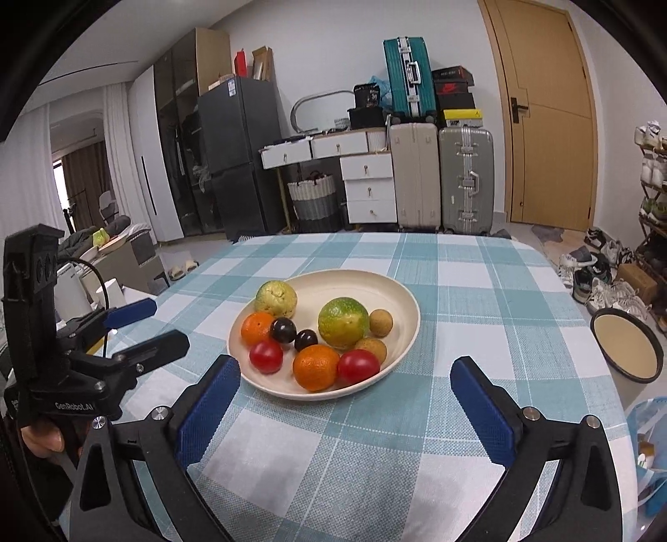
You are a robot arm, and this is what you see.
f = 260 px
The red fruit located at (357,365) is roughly 3 cm across.
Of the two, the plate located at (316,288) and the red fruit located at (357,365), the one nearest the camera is the red fruit.
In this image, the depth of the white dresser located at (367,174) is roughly 169 cm.
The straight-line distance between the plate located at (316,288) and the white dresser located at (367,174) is 158 cm.
